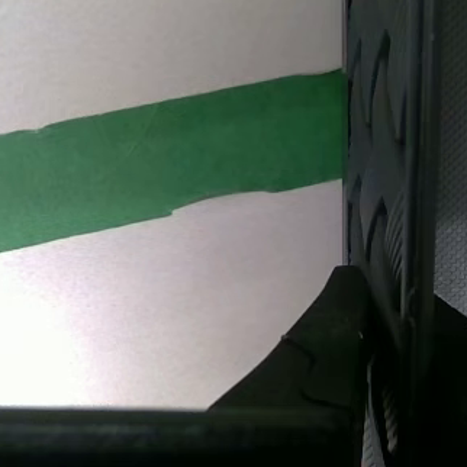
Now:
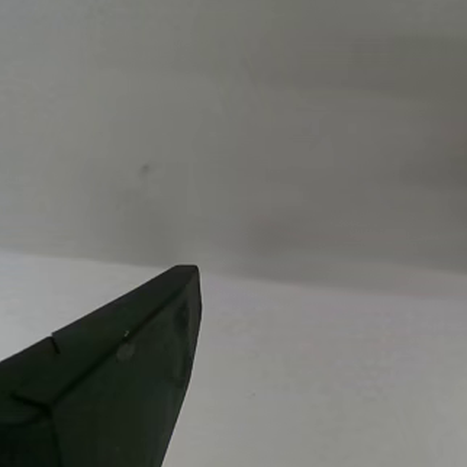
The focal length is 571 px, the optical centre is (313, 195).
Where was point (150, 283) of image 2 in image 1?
on the gripper
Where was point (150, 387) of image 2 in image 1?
on the gripper
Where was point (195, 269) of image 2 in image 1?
on the gripper
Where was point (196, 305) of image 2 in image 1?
on the gripper
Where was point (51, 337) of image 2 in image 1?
on the gripper
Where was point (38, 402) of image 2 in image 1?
on the gripper
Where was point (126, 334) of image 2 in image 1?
on the gripper
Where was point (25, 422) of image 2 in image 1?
on the gripper
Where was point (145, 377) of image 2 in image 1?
on the gripper
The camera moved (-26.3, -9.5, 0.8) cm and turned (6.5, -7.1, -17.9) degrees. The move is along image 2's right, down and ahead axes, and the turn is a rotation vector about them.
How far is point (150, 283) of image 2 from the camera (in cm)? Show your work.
Match in image 1: it moves with the camera, so can't triangulate
Estimated depth ≈ 9.4 cm
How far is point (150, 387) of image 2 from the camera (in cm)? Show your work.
Match in image 1: it moves with the camera, so can't triangulate
Estimated depth ≈ 8.1 cm
